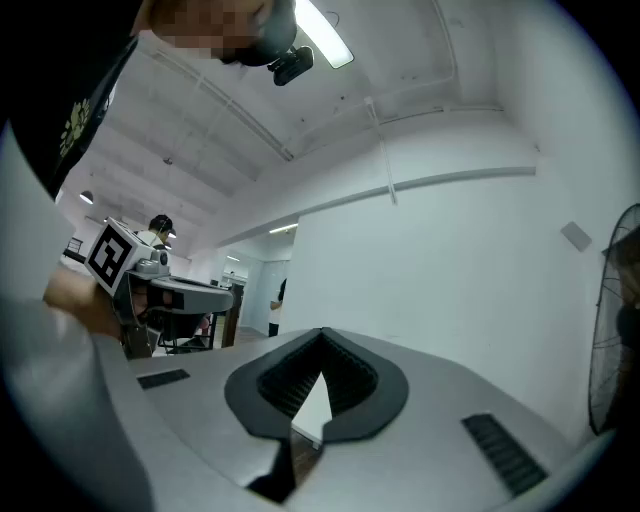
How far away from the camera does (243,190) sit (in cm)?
336.2

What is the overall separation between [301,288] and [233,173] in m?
3.212

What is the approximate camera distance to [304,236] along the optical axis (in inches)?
61.76

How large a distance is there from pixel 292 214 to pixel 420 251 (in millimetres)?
1404

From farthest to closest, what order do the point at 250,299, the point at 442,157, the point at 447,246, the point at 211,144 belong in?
1. the point at 250,299
2. the point at 211,144
3. the point at 442,157
4. the point at 447,246

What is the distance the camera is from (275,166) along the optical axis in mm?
2703

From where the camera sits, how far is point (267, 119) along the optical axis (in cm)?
178.2

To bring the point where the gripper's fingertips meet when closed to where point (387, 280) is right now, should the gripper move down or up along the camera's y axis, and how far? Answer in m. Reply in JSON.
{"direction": "down", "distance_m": 0.114}

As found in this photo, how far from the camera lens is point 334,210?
4.757ft

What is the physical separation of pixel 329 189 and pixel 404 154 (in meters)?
0.818

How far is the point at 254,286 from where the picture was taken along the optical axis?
4.873 m

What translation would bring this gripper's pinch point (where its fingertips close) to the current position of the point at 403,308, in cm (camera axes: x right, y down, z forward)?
(50.6, 27.4, 72.8)

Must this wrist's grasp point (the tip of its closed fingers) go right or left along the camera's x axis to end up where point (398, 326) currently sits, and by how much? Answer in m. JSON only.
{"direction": "right", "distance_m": 0.471}

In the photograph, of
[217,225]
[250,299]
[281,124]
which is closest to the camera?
[281,124]

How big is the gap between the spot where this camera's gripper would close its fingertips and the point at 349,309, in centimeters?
100.6

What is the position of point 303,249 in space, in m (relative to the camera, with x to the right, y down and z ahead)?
(-0.192, -0.060, 1.506)

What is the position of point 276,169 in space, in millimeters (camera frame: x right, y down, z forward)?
(-891, -1669, 2619)

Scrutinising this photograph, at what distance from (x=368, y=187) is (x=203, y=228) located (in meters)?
5.802

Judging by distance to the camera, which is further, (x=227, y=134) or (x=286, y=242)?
(x=286, y=242)

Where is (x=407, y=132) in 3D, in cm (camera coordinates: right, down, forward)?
(88.4, -128.2, 118.1)

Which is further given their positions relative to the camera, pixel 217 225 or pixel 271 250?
pixel 271 250

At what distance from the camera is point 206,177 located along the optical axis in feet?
9.429

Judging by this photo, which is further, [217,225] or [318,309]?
[217,225]

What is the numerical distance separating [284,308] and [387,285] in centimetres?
96.6

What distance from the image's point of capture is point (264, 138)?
2010 mm

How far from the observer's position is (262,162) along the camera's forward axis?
2.657 metres

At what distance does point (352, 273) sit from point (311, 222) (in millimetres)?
756
